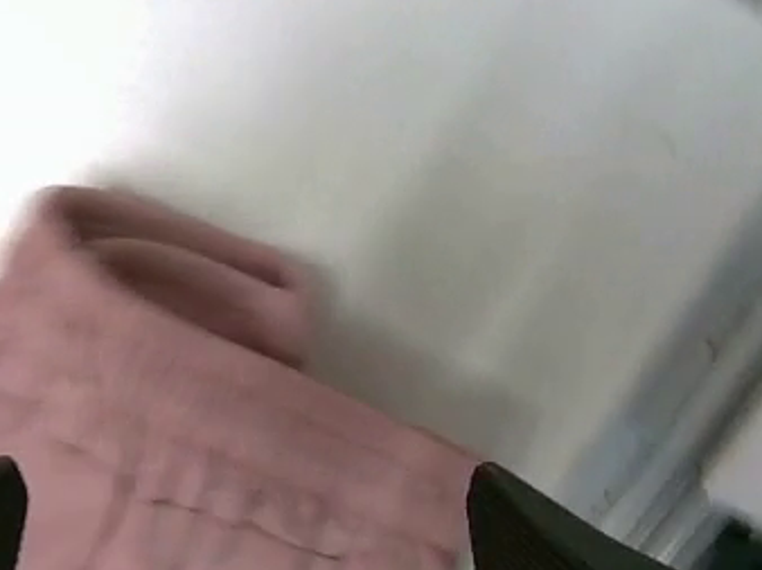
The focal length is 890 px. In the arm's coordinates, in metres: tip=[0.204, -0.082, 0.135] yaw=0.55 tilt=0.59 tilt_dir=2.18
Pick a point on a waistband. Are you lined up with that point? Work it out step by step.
Waistband: at (262, 422)
Going straight down, the gripper lands at: (277, 319)
Error right in the image ≈ -0.002 m
Error up in the image ≈ -0.021 m
Image right, in the arm's axes = (cos(yaw), sin(yaw)) = (cos(0.55), sin(0.55)) = (0.853, 0.523)
Image up, in the arm's axes = (-sin(yaw), cos(yaw)) = (-0.523, 0.853)
Move = error right * image right + error up * image up = -0.002 * (0.853, 0.523) + (-0.021) * (-0.523, 0.853) = (0.009, -0.019) m
Goal = tip + move = (0.204, -0.082) + (0.009, -0.019) = (0.213, -0.101) m
Distance to move = sqrt(0.009^2 + (-0.019)^2) = 0.021 m
Lined up (within 0.02 m)? 0.021 >= 0.02, so no
